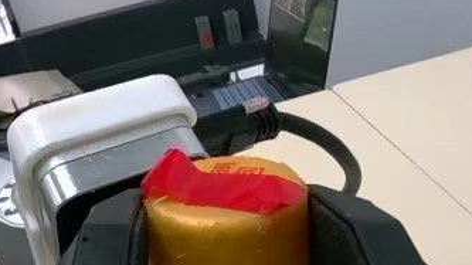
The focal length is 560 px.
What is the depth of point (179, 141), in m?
0.133
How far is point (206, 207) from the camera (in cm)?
9.1
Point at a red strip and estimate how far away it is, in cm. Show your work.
Location: (176, 179)
Edge pixels: (150, 172), (302, 197)
Size in the image = √((302 − 150)² + (197 − 172)²) = 154 px
True size ≈ 2.8 cm
Distance = focal length × true size ÷ size in the image = 560 × 2.8 ÷ 154 = 10.2 cm
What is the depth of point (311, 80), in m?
0.885
